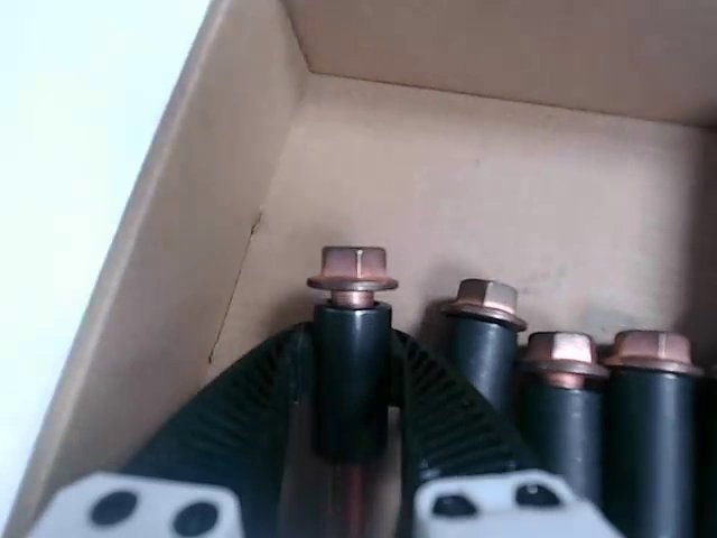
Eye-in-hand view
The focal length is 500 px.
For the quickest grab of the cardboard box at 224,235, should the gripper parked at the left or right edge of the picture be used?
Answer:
Left.
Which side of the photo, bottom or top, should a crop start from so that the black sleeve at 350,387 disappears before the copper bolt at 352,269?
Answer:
Bottom.
